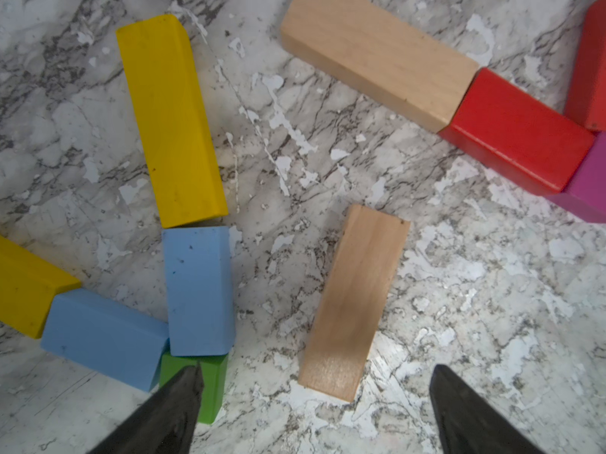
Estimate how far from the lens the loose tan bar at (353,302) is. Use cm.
~12.5 cm
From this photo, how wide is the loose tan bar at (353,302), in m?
~0.031 m
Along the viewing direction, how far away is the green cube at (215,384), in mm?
~126 mm
